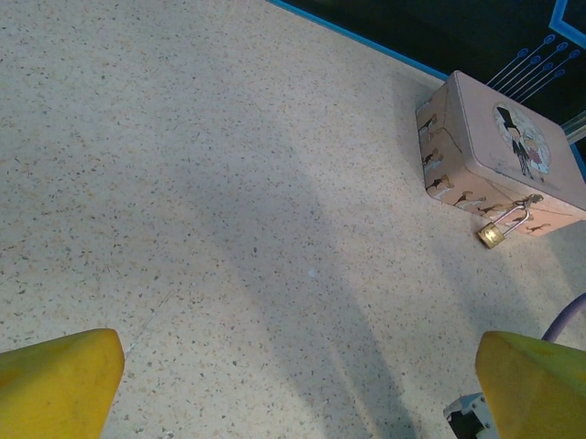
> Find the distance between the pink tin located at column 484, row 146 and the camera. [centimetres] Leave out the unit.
45.2
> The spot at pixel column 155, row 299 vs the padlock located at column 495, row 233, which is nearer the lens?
spot at pixel column 155, row 299
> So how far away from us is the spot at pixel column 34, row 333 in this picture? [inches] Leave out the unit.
9.8
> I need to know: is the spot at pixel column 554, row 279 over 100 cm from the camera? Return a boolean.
false
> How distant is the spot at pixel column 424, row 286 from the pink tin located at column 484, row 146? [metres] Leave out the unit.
0.197
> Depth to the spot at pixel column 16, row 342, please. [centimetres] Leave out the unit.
24.2
